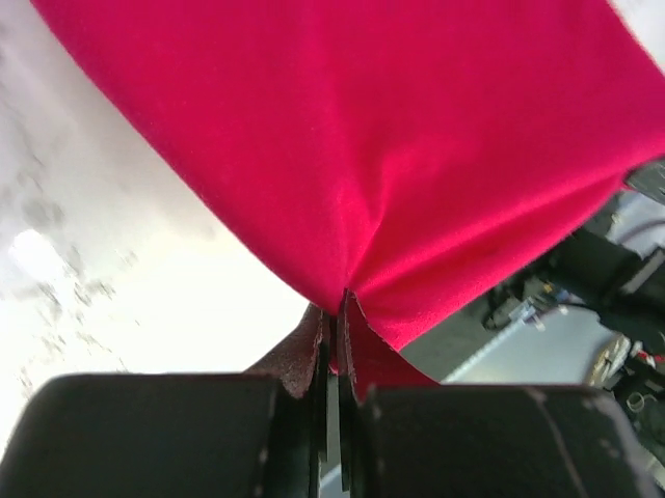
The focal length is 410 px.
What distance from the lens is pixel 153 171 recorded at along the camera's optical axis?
0.172 meters

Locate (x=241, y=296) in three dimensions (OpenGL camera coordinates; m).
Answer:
(-0.054, -0.025, -0.229)

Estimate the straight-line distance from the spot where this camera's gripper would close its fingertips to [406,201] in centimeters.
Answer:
4.7

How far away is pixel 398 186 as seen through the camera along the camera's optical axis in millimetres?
157

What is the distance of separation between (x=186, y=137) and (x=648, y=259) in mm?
372

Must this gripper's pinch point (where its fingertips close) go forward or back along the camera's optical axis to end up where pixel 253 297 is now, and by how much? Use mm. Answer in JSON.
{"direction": "forward", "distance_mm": 85}

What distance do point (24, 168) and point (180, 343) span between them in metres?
0.113

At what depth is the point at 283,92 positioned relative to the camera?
0.149 meters

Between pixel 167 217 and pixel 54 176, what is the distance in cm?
4.6

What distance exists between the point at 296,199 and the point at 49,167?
94 millimetres

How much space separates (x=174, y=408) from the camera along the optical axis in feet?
0.106

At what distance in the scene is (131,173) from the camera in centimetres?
16.8

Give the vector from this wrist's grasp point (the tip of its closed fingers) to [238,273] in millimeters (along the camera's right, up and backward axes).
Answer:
(-52, 6, -71)

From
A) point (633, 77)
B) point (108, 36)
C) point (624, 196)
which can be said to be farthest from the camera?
point (624, 196)

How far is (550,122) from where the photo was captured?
0.157 metres

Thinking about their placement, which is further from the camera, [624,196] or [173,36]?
[624,196]

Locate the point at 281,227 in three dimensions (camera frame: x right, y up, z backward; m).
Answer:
(-0.020, 0.008, -0.143)

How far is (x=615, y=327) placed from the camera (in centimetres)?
35.1

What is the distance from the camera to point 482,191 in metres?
0.157

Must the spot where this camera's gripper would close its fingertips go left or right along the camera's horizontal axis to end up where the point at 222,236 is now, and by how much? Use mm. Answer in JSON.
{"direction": "left", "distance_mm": 56}

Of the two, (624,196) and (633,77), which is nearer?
(633,77)

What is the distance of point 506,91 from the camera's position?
0.158 meters

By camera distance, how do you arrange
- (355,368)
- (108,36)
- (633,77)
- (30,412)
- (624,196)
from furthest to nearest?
(624,196), (633,77), (108,36), (355,368), (30,412)

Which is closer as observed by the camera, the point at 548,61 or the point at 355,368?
the point at 355,368

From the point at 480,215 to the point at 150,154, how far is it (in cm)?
13.6

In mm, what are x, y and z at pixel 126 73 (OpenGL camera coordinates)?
(-70, 59, -134)

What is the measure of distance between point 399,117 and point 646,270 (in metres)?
0.291
